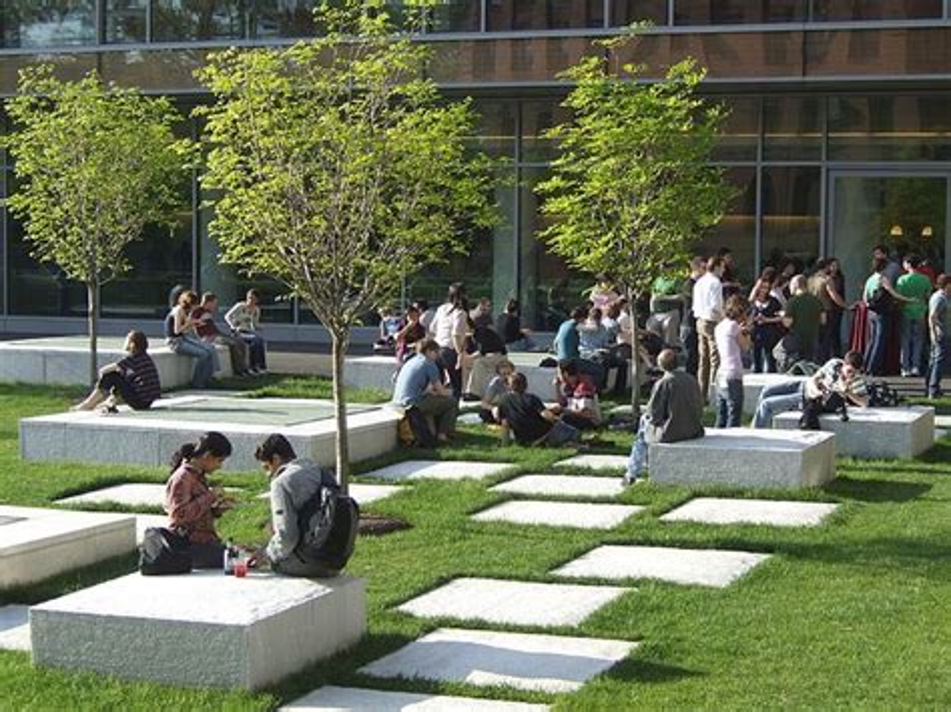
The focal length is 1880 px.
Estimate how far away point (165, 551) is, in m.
10.977
